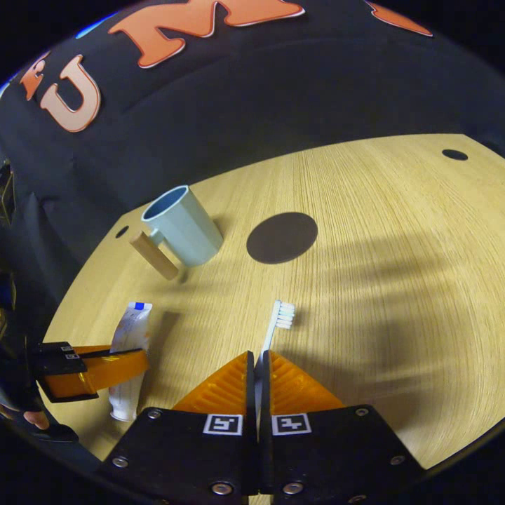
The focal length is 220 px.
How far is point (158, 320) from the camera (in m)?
0.27
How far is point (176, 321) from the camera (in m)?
0.26
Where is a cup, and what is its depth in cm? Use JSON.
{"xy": [176, 218], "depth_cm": 26.1}
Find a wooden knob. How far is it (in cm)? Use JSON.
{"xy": [142, 243], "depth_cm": 23.5}
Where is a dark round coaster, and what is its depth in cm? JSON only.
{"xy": [282, 237], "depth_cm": 28.6}
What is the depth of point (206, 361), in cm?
20.3
